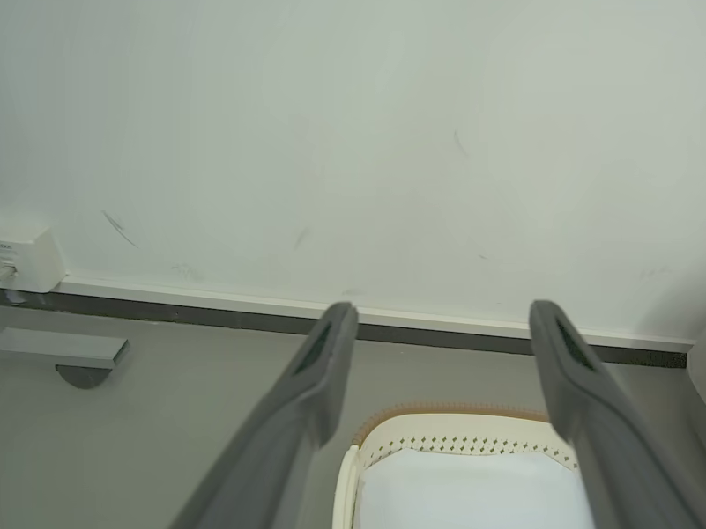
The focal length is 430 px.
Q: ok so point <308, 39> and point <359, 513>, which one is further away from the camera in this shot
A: point <308, 39>
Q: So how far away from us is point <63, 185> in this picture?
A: 0.679 metres
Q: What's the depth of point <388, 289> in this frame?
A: 0.717 metres
